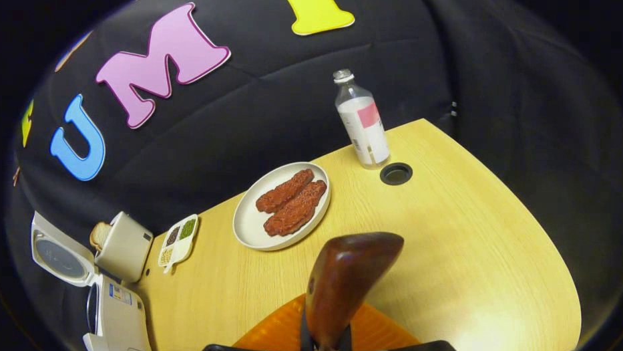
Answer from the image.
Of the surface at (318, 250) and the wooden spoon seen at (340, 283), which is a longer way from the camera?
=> The surface at (318, 250).
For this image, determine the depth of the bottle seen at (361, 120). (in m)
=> 0.322 m.
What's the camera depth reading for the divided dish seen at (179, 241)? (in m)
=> 0.460 m.
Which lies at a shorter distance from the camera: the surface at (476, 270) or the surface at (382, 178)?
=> The surface at (476, 270).
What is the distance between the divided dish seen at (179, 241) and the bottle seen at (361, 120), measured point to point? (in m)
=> 0.526 m.
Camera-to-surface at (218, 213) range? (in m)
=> 0.506 m.
